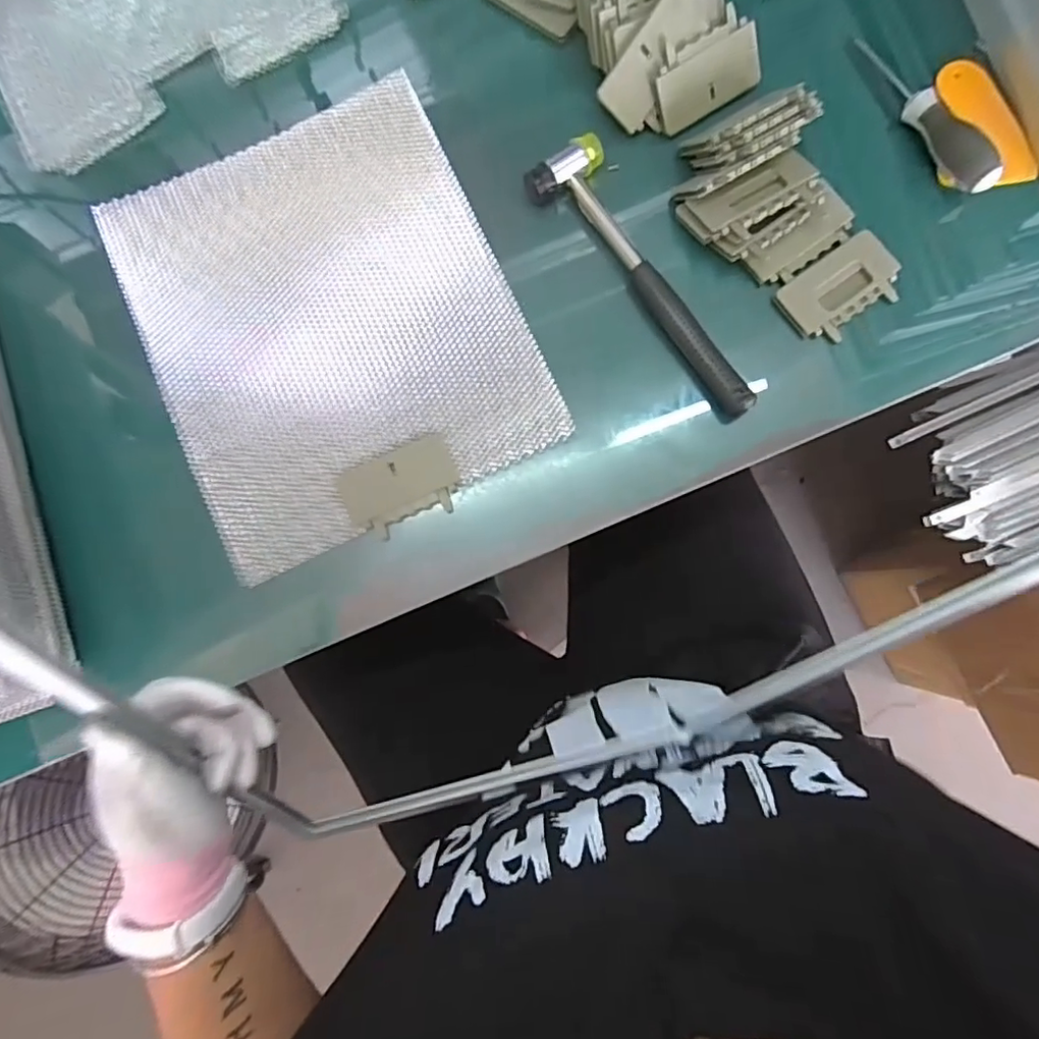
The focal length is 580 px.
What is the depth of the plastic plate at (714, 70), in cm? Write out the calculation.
Endpoints: (655, 110), (757, 36)
Actual span ≈ 9.6 cm
Span in pixels = √((757 − 655)² + (110 − 36)²) = 126 px
Distance = focal length × actual span / span in pixels = 580 × 9.6 / 126 = 44.2 cm
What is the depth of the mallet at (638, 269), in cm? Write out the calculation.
Endpoints: (562, 149), (729, 419)
Actual span ≈ 24.1 cm
Span in pixels = √((729 − 562)² + (419 − 149)²) = 317 px
Distance = focal length × actual span / span in pixels = 580 × 24.1 / 317 = 44.1 cm
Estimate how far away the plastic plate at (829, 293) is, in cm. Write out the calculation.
Endpoints: (793, 326), (892, 254)
Actual span ≈ 9.1 cm
Span in pixels = √((892 − 793)² + (326 − 254)²) = 122 px
Distance = focal length × actual span / span in pixels = 580 × 9.1 / 122 = 43.3 cm
